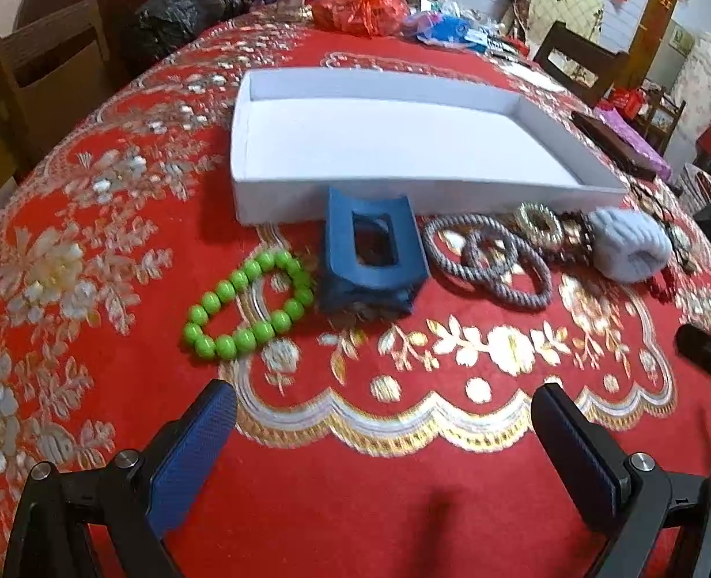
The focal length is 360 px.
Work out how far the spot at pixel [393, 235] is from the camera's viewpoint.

177 mm from the camera.

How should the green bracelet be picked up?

Gently, pinching a few beads

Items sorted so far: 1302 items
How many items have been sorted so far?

So far, 1302 items have been sorted.

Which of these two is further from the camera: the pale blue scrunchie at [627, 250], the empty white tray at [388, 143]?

The empty white tray, by depth.

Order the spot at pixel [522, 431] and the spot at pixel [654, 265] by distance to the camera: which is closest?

The spot at pixel [522, 431] sits closer.

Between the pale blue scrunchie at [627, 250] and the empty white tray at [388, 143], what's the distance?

approx 207 mm

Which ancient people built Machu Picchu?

Machu Picchu was built by the Inca.

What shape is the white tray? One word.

Rectangular

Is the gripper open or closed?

The gripper is open.

